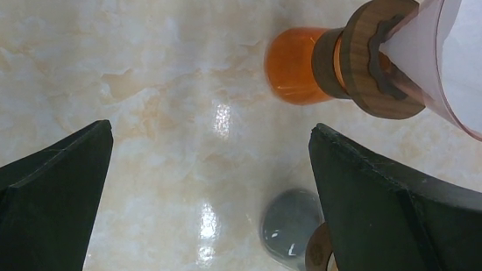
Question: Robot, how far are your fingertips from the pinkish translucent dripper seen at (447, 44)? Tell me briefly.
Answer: Around 14.1 cm to the pinkish translucent dripper seen at (447, 44).

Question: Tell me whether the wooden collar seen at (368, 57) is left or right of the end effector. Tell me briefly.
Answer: right

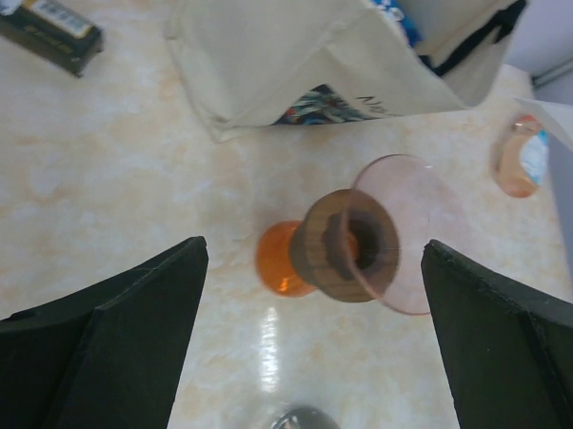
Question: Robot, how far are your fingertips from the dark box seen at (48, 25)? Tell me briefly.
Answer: Around 36.3 cm to the dark box seen at (48, 25).

